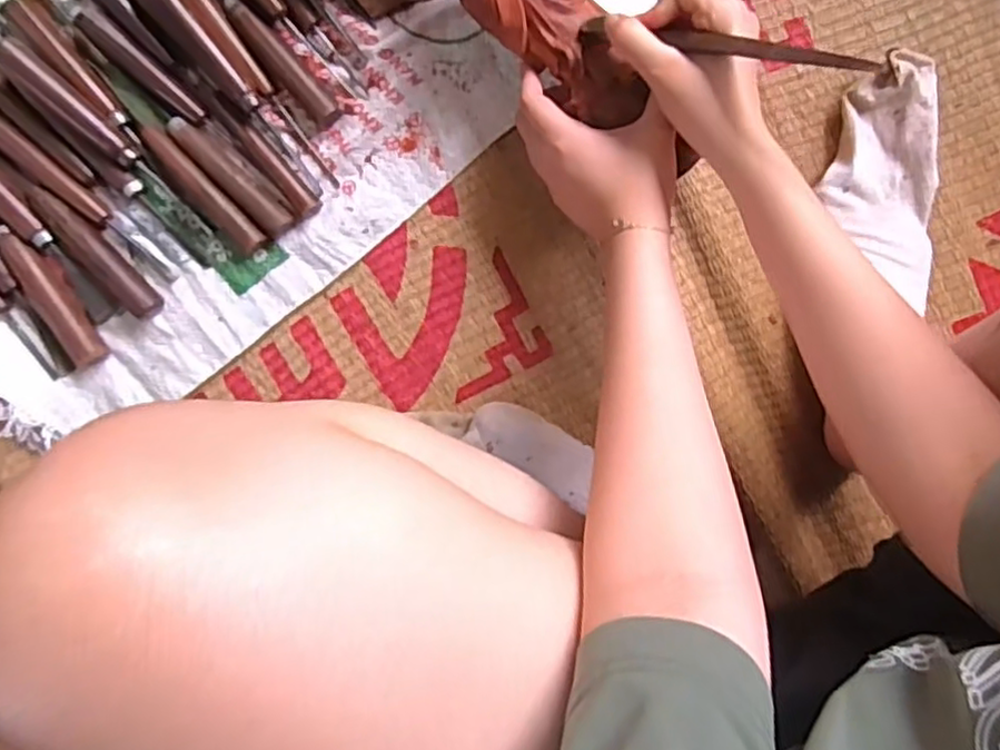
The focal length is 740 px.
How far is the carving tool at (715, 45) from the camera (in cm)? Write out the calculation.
Edge pixels: (582, 31), (886, 65)
Actual span parallel to the image plane ≈ 16.8 cm
Span in pixels = √((886 − 582)² + (65 − 31)²) = 306 px
Distance = focal length × actual span ÷ span in pixels = 740 × 16.8 ÷ 306 = 40.6 cm
